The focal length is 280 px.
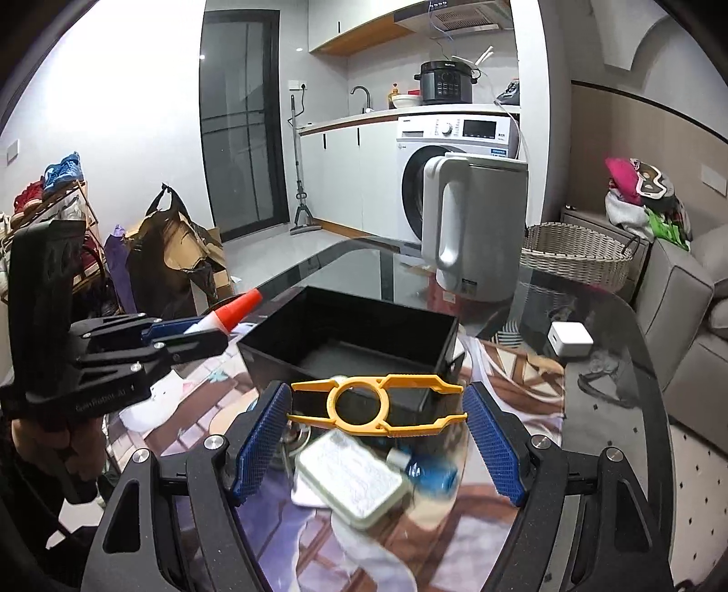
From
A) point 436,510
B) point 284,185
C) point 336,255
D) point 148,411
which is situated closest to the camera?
point 436,510

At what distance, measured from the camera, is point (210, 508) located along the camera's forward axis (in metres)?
0.046

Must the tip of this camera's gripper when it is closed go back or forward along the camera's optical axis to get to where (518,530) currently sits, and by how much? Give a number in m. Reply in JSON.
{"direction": "back", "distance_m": 0.087}

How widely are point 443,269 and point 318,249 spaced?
163.2 centimetres

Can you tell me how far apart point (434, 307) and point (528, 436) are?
13.61 inches

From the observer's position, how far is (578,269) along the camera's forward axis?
67.5cm

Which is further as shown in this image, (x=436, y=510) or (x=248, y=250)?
(x=248, y=250)

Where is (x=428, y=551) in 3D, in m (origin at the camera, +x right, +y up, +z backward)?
(0.036, -0.167, -0.143)

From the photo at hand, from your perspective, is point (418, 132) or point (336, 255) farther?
point (418, 132)

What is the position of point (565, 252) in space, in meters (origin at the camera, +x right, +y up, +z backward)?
(0.778, 0.261, -0.946)

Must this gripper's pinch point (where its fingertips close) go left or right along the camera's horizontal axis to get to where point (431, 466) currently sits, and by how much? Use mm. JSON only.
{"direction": "right", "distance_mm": 41}

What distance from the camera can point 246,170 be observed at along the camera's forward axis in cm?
182.1

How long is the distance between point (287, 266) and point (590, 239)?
1.652 m

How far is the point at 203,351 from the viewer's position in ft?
0.505

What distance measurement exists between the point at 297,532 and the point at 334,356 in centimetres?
19.9

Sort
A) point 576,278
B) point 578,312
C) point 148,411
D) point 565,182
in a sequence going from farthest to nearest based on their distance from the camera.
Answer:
point 565,182, point 576,278, point 578,312, point 148,411

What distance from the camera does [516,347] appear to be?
326 mm

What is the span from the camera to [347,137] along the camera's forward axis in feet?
5.135

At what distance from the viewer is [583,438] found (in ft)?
1.974

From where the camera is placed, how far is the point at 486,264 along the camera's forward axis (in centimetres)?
39.5

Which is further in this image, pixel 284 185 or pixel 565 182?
pixel 284 185

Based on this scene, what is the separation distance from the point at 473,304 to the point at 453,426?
0.745ft

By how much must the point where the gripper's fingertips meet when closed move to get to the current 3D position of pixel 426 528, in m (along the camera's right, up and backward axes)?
(0.035, -0.120, -0.030)

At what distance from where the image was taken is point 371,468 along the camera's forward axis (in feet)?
0.599

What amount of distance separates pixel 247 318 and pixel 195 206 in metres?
1.214

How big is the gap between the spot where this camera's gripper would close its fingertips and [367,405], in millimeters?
63

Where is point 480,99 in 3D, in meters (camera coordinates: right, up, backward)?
(0.530, 1.106, -1.042)
